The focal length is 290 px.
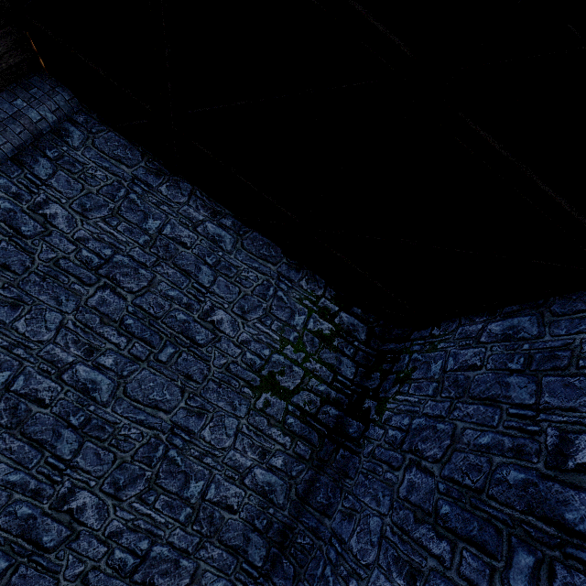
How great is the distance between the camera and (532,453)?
9.35ft

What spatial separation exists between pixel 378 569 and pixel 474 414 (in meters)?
2.17

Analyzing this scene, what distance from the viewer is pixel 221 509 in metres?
4.96

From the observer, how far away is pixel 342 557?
159 inches

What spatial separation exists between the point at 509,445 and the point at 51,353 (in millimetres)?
6465

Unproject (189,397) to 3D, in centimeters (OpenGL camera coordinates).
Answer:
(-186, -187, -524)

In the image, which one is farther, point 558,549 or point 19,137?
point 19,137

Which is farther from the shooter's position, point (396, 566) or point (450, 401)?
point (450, 401)

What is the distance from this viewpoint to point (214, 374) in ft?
17.9

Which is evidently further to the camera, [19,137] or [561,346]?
[19,137]

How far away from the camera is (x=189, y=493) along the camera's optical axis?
4.89m

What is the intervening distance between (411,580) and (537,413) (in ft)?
7.20

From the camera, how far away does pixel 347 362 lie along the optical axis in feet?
20.7

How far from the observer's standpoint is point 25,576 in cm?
406

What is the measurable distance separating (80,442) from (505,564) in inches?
220

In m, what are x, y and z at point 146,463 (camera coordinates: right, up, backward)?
(-2.41, -2.80, -4.80)

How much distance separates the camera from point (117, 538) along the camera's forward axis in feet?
14.6

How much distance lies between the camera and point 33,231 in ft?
16.8

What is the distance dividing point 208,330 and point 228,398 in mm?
1335

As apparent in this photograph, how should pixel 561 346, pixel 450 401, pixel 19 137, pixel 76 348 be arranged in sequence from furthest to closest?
pixel 19 137, pixel 76 348, pixel 450 401, pixel 561 346

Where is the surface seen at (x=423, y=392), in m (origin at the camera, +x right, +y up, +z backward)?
(2.08, -1.58, -4.67)

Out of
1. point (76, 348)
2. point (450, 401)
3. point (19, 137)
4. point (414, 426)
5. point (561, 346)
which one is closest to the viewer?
point (561, 346)

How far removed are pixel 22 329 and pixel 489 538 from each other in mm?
6743
